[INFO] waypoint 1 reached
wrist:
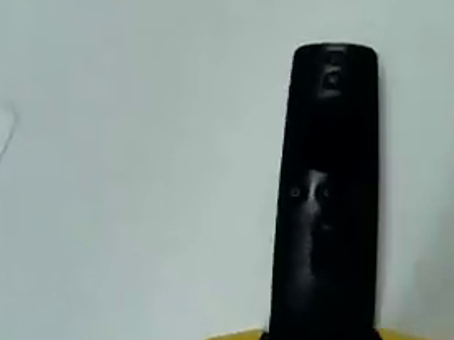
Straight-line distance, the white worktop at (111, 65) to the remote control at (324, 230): 152 mm.
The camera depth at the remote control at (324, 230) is 112 mm.
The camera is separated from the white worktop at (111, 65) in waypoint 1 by 191 mm.
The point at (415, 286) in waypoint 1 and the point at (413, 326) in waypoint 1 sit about 16 mm from each other.
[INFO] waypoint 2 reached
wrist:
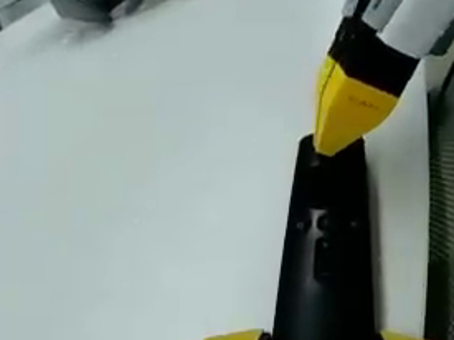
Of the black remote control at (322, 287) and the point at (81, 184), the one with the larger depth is the point at (81, 184).
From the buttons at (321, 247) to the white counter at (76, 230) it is 141 mm.
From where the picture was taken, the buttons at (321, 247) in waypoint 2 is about 134 mm away.
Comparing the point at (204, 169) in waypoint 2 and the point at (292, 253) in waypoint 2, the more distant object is the point at (204, 169) in waypoint 2.
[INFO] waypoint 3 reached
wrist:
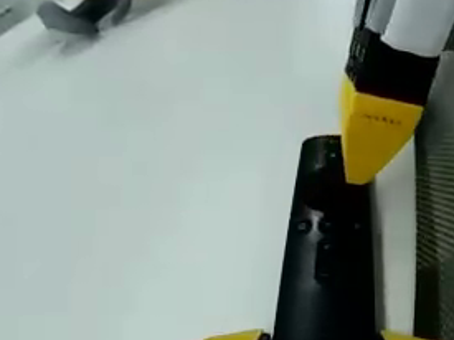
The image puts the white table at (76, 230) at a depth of 196 mm.
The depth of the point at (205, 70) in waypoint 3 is 317 mm.
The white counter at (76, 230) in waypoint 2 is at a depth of 193 mm.
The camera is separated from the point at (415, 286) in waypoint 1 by 113 mm.
